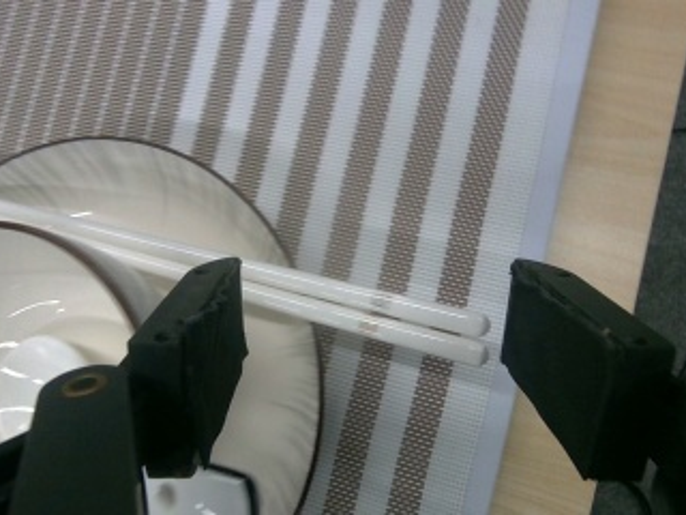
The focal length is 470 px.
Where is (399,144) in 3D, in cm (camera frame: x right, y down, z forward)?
(2.3, -4.5, 18.8)

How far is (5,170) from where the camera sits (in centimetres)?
17.6

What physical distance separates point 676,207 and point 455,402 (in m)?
0.811

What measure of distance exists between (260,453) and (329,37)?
0.554 ft

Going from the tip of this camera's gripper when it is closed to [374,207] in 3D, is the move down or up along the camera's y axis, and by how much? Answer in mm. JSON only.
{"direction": "up", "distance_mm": 27}

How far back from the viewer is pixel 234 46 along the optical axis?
7.97 inches

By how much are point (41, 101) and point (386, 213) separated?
17.1cm

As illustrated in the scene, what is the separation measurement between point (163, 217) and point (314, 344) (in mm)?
85

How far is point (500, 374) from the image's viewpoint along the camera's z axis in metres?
0.175

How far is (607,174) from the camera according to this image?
0.192m

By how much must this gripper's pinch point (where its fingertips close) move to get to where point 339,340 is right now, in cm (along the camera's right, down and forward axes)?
(-0.7, 2.6, 7.0)

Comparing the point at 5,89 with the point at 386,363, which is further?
the point at 5,89

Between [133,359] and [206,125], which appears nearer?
[133,359]

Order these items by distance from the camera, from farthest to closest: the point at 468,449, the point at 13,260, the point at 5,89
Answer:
the point at 5,89 → the point at 468,449 → the point at 13,260

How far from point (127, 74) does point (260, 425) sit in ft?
0.541

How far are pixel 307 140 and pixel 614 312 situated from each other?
143mm

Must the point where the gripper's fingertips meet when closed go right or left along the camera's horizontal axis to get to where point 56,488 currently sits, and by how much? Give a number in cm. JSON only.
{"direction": "left", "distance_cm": 3.6}

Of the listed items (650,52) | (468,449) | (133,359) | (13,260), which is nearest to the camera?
(133,359)

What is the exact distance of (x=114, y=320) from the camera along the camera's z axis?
164 millimetres

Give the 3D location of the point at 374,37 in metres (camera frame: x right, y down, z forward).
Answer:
(0.013, -0.091, 0.194)

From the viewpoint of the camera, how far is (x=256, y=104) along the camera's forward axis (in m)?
0.198

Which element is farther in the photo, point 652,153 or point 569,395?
point 652,153

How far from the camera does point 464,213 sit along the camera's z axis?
7.15 inches

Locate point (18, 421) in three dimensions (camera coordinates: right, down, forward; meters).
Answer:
(-0.115, 0.058, 0.161)

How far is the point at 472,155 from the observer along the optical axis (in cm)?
18.3

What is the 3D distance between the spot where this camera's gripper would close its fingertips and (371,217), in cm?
7.7

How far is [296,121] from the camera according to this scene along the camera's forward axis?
19.4 centimetres
